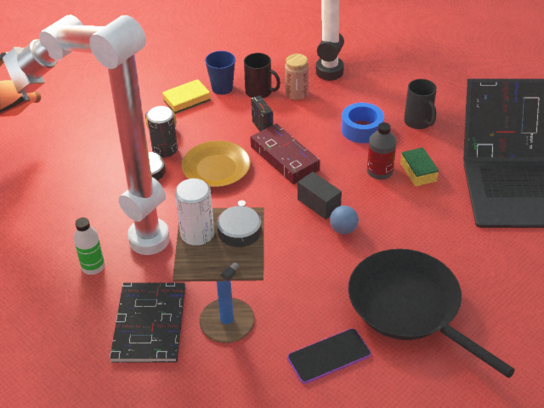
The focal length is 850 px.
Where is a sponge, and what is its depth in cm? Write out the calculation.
Pixel: (186, 96)
Edge pixels: (166, 103), (205, 89)
Apparent size = √((205 - 166)² + (103 - 89)²) = 41 px
Real size ≈ 11.7 cm
Depth = focal length · real size / apparent size = 850 · 11.7 / 41 = 242.6 cm
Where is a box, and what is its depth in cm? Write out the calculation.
Pixel: (285, 153)
Edge pixels: (273, 166), (296, 140)
Apparent size = √((296 - 273)² + (166 - 140)²) = 35 px
Real size ≈ 9.2 cm
Depth = focal length · real size / apparent size = 850 · 9.2 / 35 = 223.4 cm
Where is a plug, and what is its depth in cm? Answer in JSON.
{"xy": [229, 271], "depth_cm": 155.8}
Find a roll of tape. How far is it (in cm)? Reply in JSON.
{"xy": [360, 115], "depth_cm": 226.1}
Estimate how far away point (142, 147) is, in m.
1.75
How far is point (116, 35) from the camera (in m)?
1.54
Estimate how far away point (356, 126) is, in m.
2.18
